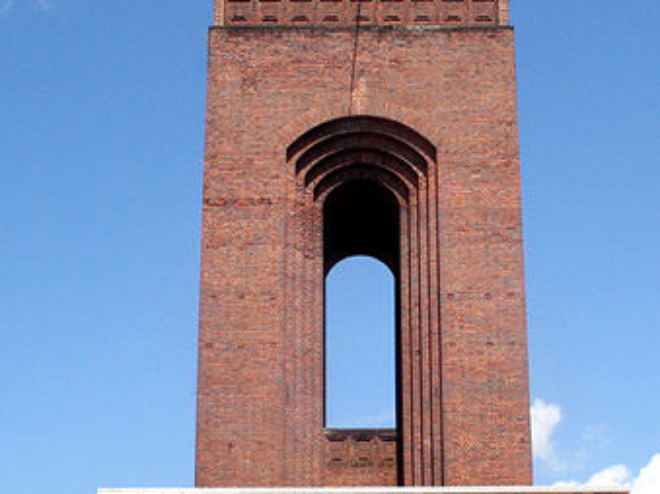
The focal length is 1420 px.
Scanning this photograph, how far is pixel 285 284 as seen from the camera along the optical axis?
2669 cm

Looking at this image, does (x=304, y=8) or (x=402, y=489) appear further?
(x=304, y=8)

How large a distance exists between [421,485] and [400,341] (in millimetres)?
3403

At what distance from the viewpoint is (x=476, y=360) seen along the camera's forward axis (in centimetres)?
2608

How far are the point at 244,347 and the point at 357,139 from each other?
4.98m

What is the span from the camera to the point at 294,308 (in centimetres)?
2681

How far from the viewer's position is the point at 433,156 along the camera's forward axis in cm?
2778

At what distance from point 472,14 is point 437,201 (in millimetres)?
4053

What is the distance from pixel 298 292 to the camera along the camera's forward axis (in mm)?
27049

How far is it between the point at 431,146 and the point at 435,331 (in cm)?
374

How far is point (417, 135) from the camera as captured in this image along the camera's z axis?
27840 mm

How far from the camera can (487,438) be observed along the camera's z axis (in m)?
25.5

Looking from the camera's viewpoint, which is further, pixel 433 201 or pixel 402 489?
pixel 433 201

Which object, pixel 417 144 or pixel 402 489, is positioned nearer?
pixel 402 489

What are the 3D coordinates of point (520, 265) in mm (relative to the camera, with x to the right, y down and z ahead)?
(3583, 347, 26626)

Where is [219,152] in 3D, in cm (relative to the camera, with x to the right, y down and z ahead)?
(-213, -181, 2754)

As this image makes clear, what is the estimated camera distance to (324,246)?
3049cm

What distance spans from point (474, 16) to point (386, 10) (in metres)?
1.77

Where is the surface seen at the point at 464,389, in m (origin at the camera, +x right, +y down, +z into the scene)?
(2.46, 2.62, 25.87)

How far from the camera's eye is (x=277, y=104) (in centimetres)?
2789

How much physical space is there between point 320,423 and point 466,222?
4.73 m
